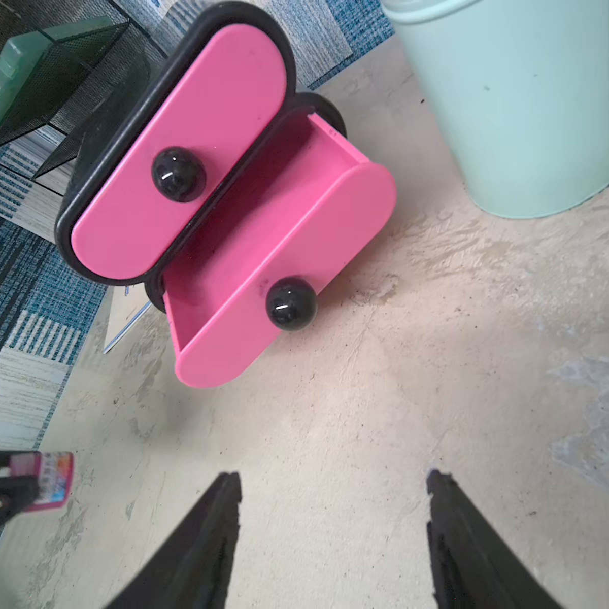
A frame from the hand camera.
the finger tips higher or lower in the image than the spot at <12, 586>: higher
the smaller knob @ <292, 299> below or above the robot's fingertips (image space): above
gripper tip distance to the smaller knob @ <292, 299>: 0.12 m
